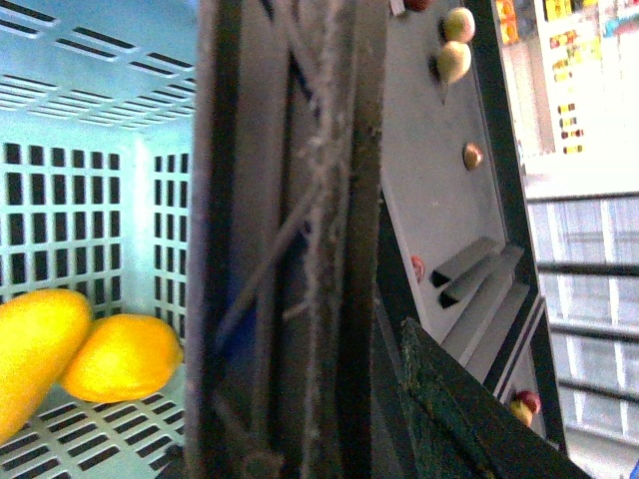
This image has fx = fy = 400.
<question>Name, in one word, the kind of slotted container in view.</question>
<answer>Crate</answer>
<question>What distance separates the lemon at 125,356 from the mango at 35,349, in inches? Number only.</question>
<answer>2.3</answer>
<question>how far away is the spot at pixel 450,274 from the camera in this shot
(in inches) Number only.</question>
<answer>36.6</answer>
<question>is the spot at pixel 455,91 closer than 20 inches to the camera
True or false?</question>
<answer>false</answer>
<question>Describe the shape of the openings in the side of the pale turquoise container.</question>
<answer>They are narrow, elongated slots with rounded ends, set out in rows.</answer>
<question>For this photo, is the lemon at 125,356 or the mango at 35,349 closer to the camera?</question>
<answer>mango</answer>
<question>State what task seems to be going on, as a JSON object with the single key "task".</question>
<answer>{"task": "handling yellow fruit-like items in a slotted crate"}</answer>
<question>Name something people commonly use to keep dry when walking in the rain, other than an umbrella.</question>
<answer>A raincoat</answer>
